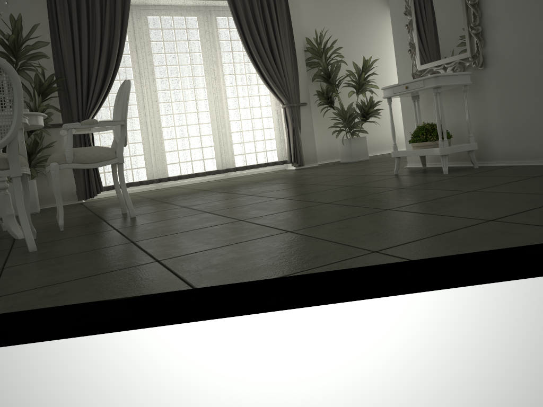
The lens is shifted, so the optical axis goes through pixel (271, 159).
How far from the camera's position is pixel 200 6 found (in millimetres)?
6392

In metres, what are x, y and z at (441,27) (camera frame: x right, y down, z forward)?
(1.52, -1.17, 4.18)

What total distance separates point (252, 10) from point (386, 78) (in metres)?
2.89

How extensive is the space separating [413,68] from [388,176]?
119 cm

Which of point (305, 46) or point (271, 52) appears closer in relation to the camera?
point (271, 52)

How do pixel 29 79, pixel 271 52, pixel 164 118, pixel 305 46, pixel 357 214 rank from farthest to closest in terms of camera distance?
pixel 305 46, pixel 271 52, pixel 164 118, pixel 29 79, pixel 357 214

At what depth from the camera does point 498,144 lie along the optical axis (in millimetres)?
3889

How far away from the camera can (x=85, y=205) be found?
5.19 metres

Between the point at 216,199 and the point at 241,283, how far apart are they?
228cm

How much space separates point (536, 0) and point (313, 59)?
434 centimetres

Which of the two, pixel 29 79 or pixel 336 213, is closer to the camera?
pixel 336 213

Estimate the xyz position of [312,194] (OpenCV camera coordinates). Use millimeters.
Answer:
(304, 266, 3504)

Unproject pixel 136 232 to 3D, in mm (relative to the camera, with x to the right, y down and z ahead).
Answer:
(-794, 429, 2744)

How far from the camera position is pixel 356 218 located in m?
2.31

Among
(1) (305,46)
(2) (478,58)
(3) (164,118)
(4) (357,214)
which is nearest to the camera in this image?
(4) (357,214)

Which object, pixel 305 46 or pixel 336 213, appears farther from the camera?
pixel 305 46

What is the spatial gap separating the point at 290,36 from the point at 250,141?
1659mm

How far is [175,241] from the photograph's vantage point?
2.28 metres

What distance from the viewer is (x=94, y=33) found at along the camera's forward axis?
563cm

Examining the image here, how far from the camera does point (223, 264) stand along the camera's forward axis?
1711 millimetres

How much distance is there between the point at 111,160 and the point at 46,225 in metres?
0.83

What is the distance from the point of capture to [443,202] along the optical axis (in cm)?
243

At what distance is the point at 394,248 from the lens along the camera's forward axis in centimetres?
162
